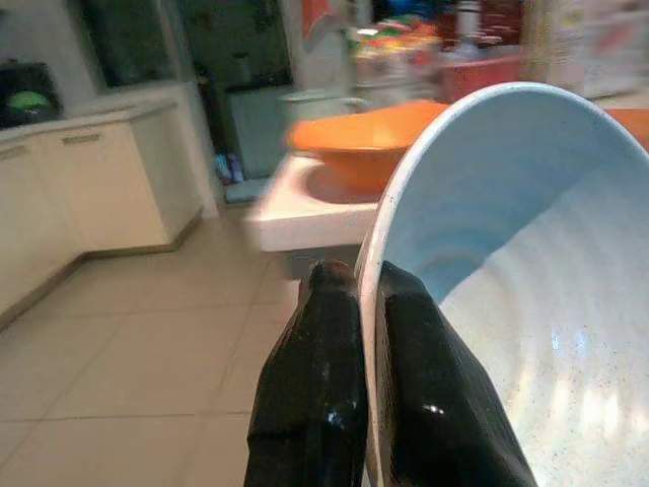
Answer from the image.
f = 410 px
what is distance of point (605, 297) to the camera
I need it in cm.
~15.4cm.
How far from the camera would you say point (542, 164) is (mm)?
~140mm.
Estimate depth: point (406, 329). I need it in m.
~0.069m.
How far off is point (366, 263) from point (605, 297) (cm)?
~12.3cm.
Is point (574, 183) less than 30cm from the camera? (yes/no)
Yes.
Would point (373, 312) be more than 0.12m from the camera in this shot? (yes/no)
No.
